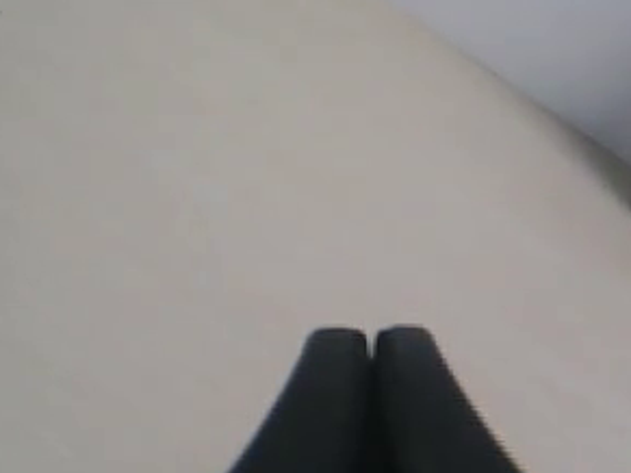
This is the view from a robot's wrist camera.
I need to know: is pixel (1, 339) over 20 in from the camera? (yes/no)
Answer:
no
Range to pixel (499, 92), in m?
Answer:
Looks like 0.665 m.
